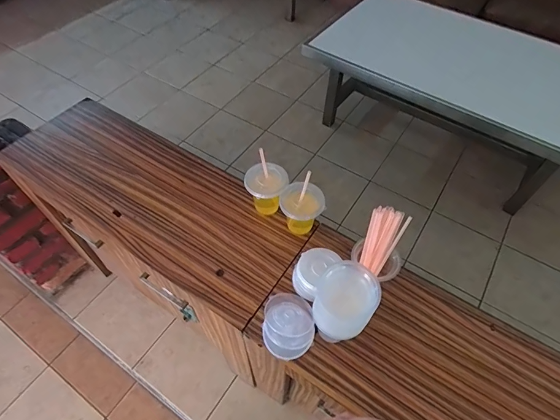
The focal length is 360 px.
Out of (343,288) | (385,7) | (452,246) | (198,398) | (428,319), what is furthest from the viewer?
(385,7)

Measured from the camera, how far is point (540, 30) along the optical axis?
6.231ft

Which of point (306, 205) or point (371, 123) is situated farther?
point (371, 123)

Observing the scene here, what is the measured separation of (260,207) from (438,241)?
3.082ft

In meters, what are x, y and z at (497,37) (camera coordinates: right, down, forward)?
(0.994, -0.792, 1.636)

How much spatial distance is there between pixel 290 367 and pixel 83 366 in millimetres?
963

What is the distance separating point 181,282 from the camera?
0.727 m

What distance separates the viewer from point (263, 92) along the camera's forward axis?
193.9cm

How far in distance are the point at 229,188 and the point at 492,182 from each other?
1333 mm

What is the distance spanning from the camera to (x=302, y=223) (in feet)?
2.576

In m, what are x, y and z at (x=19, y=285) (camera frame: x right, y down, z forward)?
(-1.007, 0.293, 1.381)

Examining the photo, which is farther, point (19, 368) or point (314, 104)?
point (314, 104)

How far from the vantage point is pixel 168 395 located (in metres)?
1.149

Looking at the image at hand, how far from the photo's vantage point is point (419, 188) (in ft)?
4.960

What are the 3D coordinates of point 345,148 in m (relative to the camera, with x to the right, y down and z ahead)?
(0.328, -0.306, 1.792)

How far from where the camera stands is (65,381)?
3.927ft

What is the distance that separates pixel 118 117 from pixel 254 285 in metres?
0.620

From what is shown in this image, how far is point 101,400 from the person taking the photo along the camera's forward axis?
1.185 metres

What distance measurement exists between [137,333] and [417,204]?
46.73 inches

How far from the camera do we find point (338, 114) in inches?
72.50

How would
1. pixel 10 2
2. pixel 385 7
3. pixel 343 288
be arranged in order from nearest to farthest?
pixel 343 288
pixel 385 7
pixel 10 2

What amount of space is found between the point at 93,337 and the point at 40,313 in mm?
280

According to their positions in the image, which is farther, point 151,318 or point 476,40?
point 476,40
